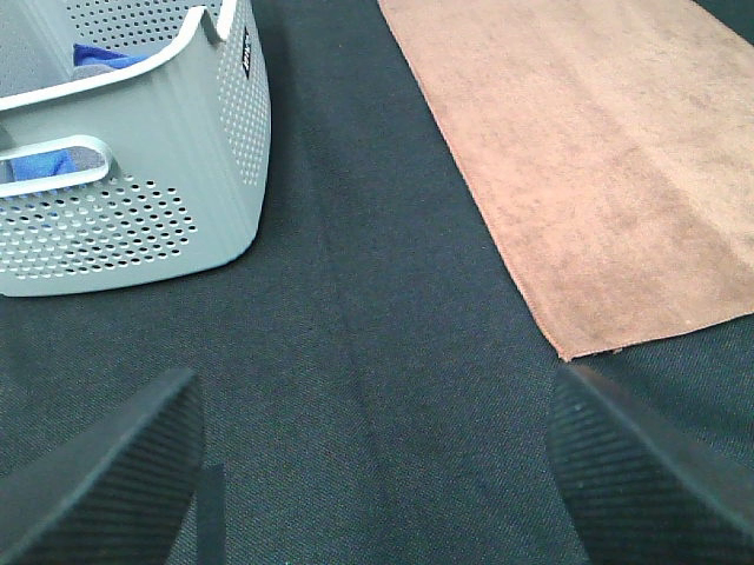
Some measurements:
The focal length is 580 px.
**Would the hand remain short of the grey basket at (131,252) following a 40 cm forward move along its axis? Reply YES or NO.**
NO

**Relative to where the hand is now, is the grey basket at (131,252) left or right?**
Left

